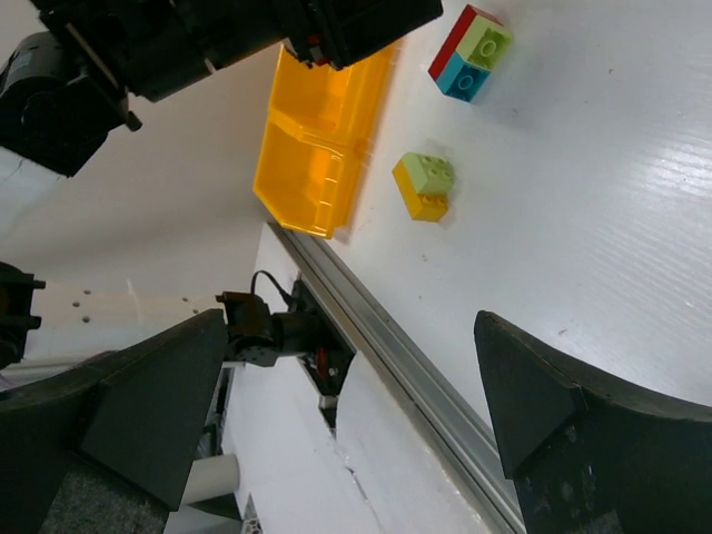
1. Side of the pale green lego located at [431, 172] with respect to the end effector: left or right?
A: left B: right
B: right
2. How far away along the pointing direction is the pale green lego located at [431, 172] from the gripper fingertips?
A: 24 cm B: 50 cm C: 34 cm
A: 24 cm
